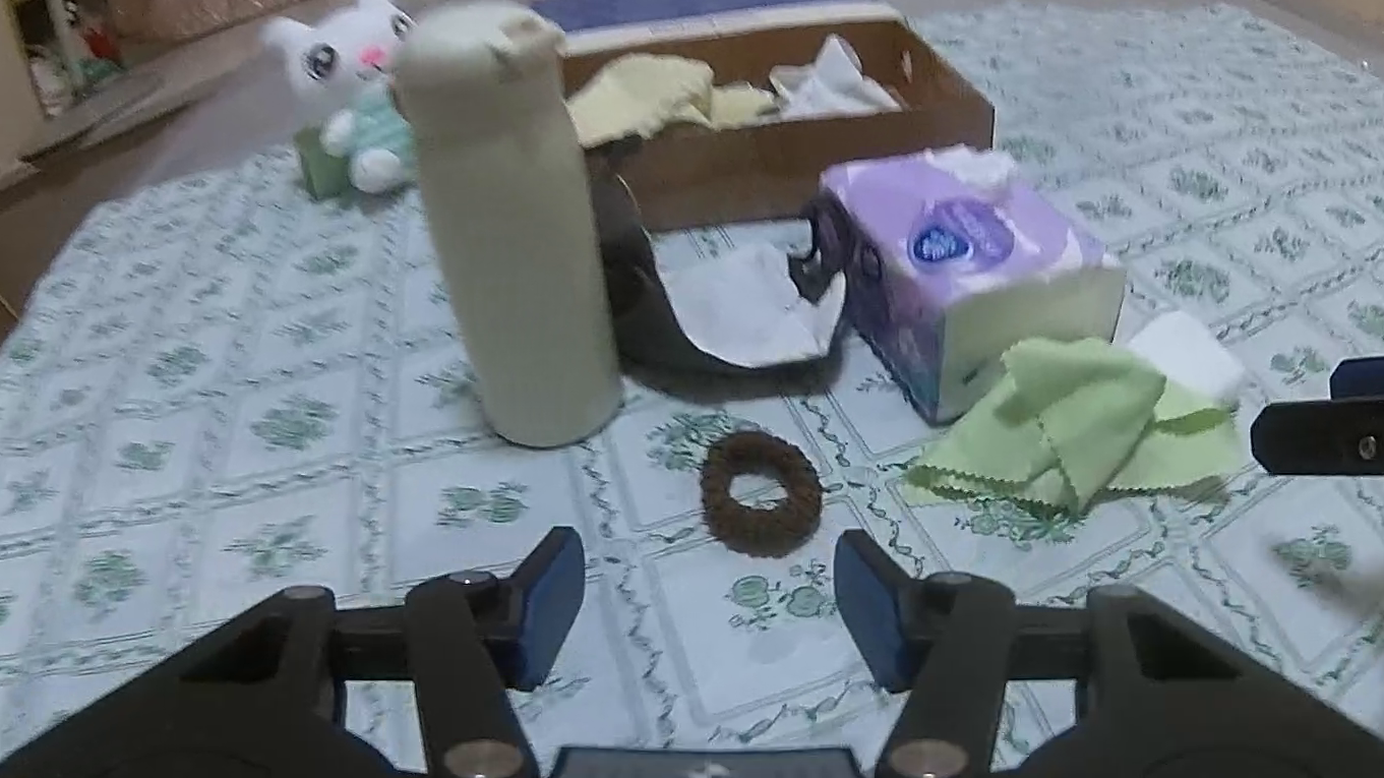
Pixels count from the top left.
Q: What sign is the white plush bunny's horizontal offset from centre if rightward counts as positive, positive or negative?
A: negative
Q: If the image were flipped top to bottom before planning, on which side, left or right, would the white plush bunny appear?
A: left
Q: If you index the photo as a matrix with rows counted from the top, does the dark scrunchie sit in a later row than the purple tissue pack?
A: yes
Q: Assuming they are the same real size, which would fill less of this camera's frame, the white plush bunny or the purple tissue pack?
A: the white plush bunny
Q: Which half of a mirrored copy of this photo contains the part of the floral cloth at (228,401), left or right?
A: right
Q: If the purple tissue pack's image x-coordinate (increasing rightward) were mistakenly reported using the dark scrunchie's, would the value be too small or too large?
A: too small
